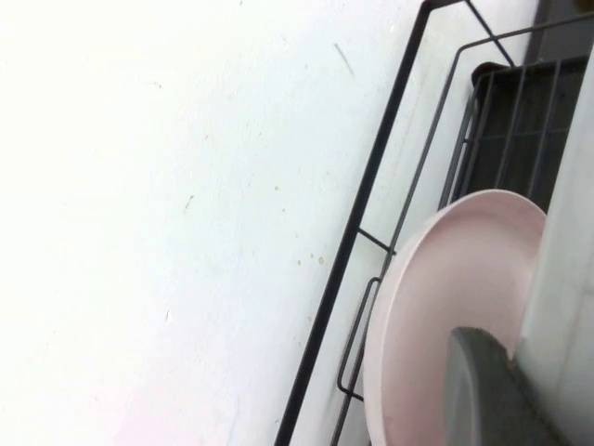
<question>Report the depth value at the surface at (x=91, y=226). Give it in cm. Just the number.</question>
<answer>32.6</answer>
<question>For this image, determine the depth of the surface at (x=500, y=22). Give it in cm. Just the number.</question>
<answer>54.9</answer>
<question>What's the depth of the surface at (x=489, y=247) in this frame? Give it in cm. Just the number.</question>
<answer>37.4</answer>
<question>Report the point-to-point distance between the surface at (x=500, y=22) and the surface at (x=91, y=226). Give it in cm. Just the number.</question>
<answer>43.7</answer>
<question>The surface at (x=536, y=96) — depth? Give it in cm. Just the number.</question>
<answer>52.6</answer>
